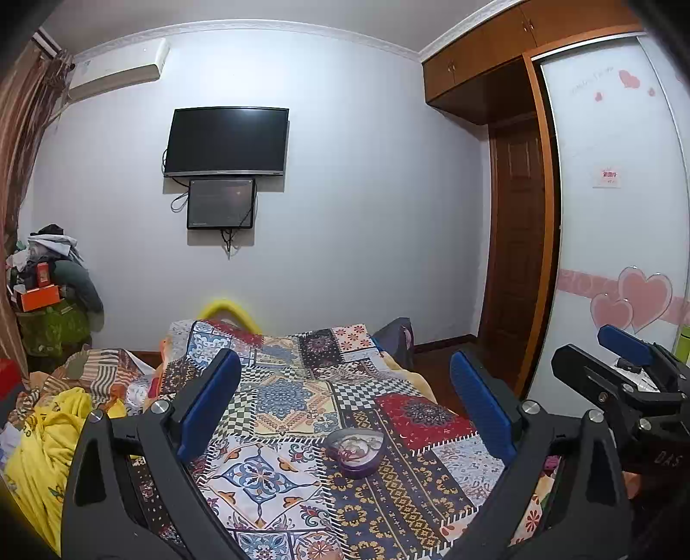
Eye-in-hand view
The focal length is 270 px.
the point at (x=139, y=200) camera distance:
1.18 m
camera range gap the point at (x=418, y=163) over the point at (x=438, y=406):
1.25 m
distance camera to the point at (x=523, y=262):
1.70 m
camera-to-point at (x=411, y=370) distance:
1.60 m
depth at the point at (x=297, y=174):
1.51 m
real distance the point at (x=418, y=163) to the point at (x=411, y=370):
1.45 m
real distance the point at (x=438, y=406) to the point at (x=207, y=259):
1.41 m
